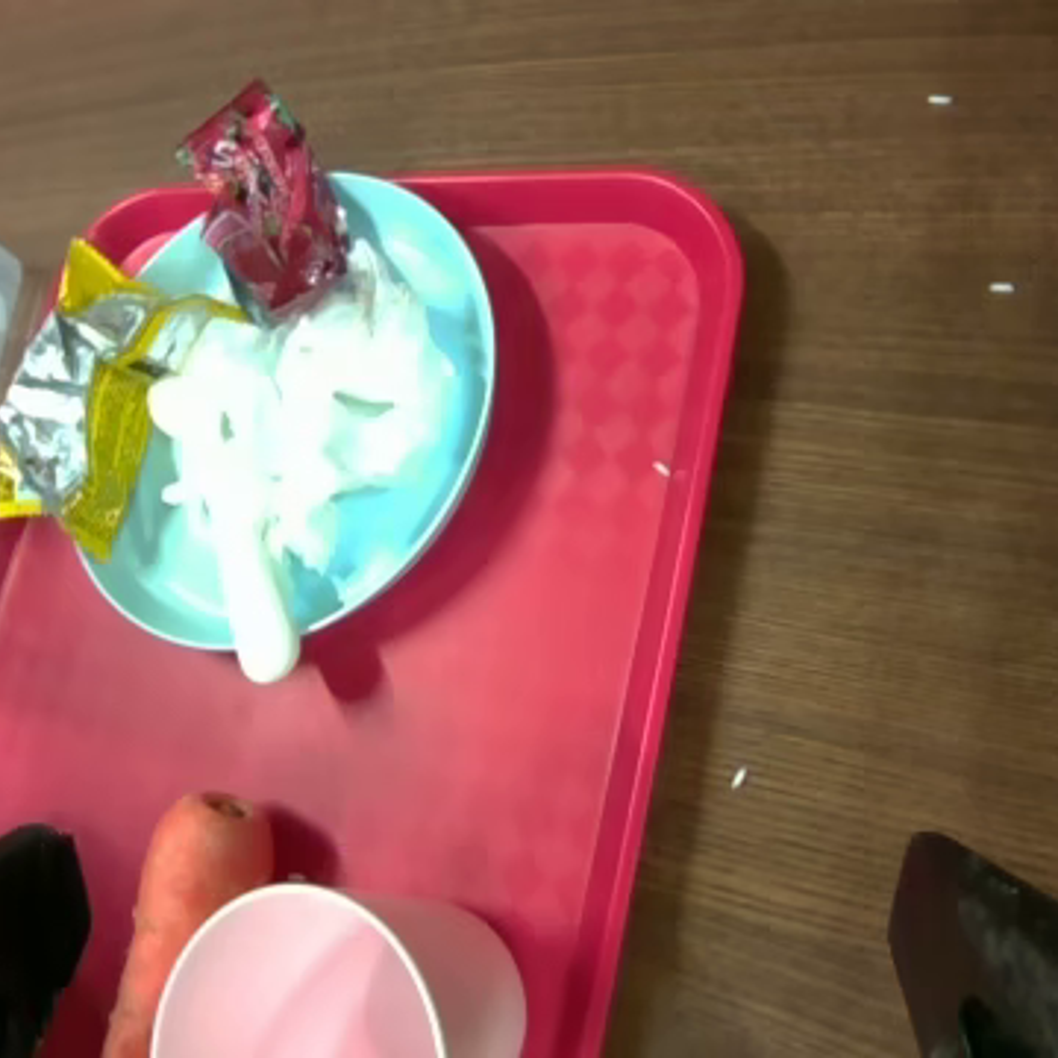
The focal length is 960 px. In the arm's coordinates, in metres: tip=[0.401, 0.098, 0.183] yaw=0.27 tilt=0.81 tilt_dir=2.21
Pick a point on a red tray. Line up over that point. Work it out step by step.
Red tray: pixel (445, 750)
Where the gripper would land: (723, 848)
Gap right in the picture ≈ -0.085 m
Gap up in the picture ≈ 0.029 m
Picture right, in the arm's axes = (cos(yaw), sin(yaw)) = (cos(0.27), sin(0.27)) = (0.964, 0.267)
Picture up, in the arm's axes = (-sin(yaw), cos(yaw)) = (-0.267, 0.964)
Move = gap right × picture right + gap up × picture up = -0.085 × (0.964, 0.267) + 0.029 × (-0.267, 0.964) = (-0.090, 0.005) m
Goal = tip + move = (0.401, 0.098) + (-0.090, 0.005) = (0.311, 0.103) m
Distance to move = √((-0.090)² + 0.005²) = 0.090 m
Lined up already (within 0.02 m)? 0.090 ≥ 0.02, so no
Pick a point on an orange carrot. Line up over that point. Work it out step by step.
Orange carrot: pixel (210, 847)
Where the gripper would land: (723, 848)
Gap right in the picture ≈ -0.148 m
Gap up in the picture ≈ -0.002 m
Picture right, in the arm's axes = (cos(yaw), sin(yaw)) = (cos(0.27), sin(0.27)) = (0.964, 0.267)
Picture up, in the arm's axes = (-sin(yaw), cos(yaw)) = (-0.267, 0.964)
Move = gap right × picture right + gap up × picture up = -0.148 × (0.964, 0.267) + (-0.002) × (-0.267, 0.964) = (-0.142, -0.041) m
Goal = tip + move = (0.401, 0.098) + (-0.142, -0.041) = (0.259, 0.057) m
Distance to move = √((-0.142)² + (-0.041)²) = 0.148 m
Lined up already (within 0.02 m)? 0.148 ≥ 0.02, so no
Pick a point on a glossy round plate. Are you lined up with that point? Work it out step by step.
Glossy round plate: pixel (157, 583)
Where the gripper would land: (723, 848)
Gap right in the picture ≈ -0.200 m
Gap up in the picture ≈ 0.091 m
Picture right, in the arm's axes = (cos(yaw), sin(yaw)) = (cos(0.27), sin(0.27)) = (0.964, 0.267)
Picture up, in the arm's axes = (-sin(yaw), cos(yaw)) = (-0.267, 0.964)
Move = gap right × picture right + gap up × picture up = -0.200 × (0.964, 0.267) + 0.091 × (-0.267, 0.964) = (-0.217, 0.034) m
Goal = tip + move = (0.401, 0.098) + (-0.217, 0.034) = (0.184, 0.132) m
Distance to move = √((-0.217)² + 0.034²) = 0.220 m
Lined up (within 0.02 m)? 0.220 ≥ 0.02, so no
